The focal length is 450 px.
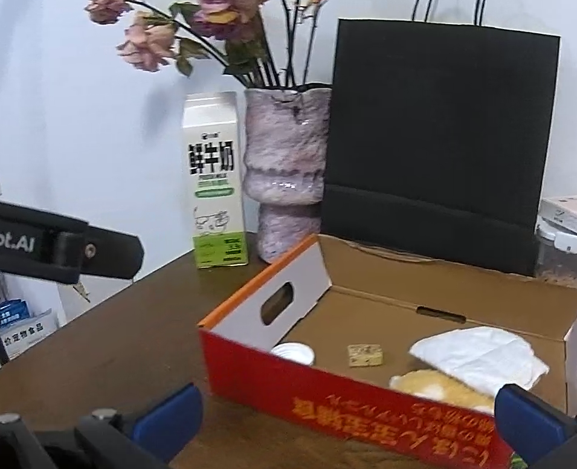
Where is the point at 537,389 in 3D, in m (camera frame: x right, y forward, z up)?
(0.233, 0.358, -0.144)

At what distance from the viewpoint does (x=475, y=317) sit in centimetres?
46.7

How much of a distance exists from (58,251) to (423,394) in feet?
0.85

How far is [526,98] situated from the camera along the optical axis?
0.38 m

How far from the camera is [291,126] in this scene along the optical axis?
529 millimetres

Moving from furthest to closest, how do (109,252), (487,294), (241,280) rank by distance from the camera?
(241,280) → (487,294) → (109,252)

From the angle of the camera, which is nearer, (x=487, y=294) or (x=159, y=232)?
(x=487, y=294)

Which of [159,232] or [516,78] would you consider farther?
[159,232]

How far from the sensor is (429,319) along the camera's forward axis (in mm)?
481

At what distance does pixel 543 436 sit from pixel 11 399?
0.46 meters

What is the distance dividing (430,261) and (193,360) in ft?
0.89

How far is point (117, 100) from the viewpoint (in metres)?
0.87

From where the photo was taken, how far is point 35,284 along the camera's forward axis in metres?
1.38

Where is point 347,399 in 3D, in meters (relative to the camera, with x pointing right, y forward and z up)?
(0.040, 0.301, -0.117)

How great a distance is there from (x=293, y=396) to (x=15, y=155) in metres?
1.31

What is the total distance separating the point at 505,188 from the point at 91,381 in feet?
1.50

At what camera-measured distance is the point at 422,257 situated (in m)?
0.48

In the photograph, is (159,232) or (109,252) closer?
(109,252)

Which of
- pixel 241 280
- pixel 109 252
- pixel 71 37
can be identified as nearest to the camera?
pixel 109 252

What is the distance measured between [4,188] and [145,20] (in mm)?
1192

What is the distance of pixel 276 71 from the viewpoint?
564mm

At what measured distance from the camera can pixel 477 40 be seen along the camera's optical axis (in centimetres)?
39.2

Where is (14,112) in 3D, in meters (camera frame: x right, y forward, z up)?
(-0.842, 1.151, 0.385)
